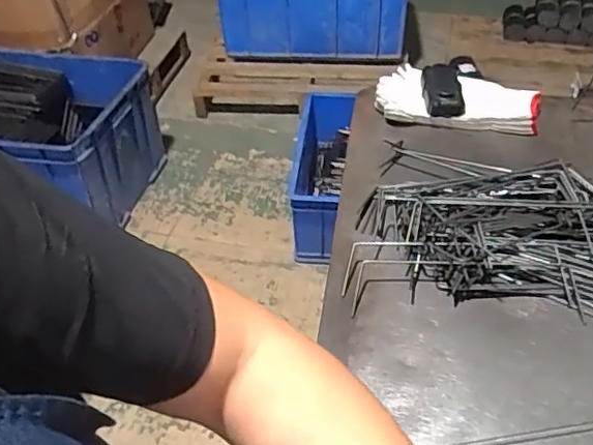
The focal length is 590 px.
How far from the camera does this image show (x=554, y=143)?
74.6 centimetres

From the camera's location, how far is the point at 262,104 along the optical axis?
2.178m

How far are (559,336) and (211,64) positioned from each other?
2.164 metres

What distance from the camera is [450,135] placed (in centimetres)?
78.2

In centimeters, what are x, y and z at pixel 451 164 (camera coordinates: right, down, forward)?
(18.6, -7.0, 69.3)

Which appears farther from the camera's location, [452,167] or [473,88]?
[473,88]

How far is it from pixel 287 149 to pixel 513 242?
62.81 inches

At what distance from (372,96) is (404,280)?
33.5 centimetres

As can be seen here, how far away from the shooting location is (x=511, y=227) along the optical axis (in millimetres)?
580

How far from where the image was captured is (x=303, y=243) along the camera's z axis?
1546 millimetres

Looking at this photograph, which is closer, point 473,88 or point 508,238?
point 508,238

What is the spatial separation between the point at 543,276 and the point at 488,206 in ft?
0.301

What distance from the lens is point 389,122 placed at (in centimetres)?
79.5

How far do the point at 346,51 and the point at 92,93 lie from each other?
37.23 inches

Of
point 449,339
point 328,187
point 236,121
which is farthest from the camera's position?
point 236,121

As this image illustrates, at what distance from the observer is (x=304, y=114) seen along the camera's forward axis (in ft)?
6.319

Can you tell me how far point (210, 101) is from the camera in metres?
2.194

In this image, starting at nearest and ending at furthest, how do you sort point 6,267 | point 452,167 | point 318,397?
point 6,267
point 318,397
point 452,167

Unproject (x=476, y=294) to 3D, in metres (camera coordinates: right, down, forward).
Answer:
(0.171, 0.068, 0.548)

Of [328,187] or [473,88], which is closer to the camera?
[473,88]

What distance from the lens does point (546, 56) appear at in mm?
2208

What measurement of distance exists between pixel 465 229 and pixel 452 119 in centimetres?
23.7

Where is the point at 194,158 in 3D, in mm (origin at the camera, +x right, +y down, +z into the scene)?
(-343, -214, 1998)
